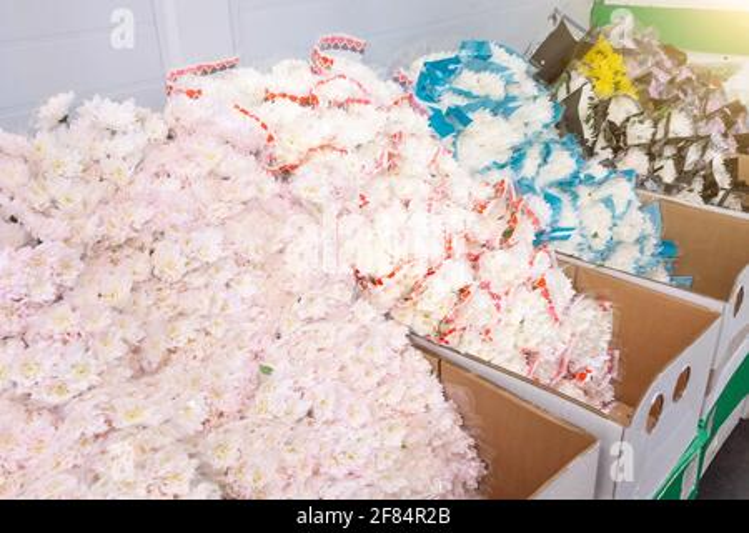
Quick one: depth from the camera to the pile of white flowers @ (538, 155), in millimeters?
I'd say 2045mm.
